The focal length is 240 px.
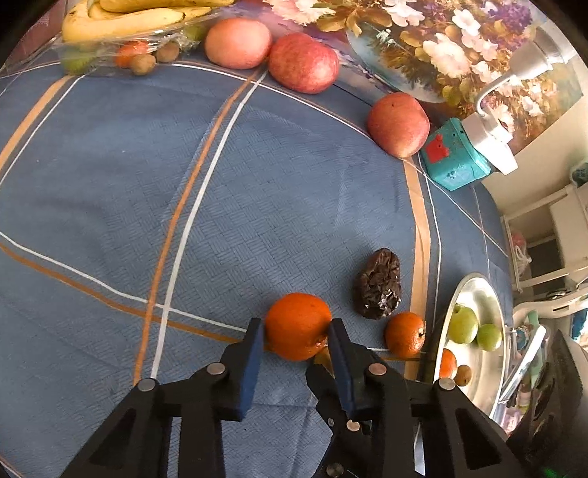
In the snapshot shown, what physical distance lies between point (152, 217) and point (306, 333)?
112mm

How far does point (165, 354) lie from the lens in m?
0.103

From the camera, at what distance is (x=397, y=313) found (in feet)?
0.581

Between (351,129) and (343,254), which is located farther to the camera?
(351,129)

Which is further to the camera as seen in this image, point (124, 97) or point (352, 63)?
point (352, 63)

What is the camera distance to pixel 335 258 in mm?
167

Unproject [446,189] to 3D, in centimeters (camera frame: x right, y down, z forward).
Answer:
(23.2, -8.2, 30.0)

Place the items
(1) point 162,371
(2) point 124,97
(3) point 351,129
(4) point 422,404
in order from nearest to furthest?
(4) point 422,404
(1) point 162,371
(2) point 124,97
(3) point 351,129

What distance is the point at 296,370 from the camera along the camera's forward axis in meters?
0.131

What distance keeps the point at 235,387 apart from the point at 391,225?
0.184 metres

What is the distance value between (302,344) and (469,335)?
0.638 ft

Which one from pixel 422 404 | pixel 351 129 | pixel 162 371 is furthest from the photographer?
pixel 351 129

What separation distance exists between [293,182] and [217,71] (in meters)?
0.154

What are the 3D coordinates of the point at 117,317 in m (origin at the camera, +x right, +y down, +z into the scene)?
(-0.099, 0.041, 0.098)

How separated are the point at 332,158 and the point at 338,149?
17 mm

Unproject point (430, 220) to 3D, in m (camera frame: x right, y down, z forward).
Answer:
(0.154, -0.024, 0.234)

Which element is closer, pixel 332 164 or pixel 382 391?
pixel 382 391

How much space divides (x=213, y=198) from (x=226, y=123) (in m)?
0.070

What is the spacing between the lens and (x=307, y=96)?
0.739 feet

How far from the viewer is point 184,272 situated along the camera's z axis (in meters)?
0.124

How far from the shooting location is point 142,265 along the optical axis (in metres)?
0.114

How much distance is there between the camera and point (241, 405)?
6.1cm

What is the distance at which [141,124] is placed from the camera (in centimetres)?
13.9
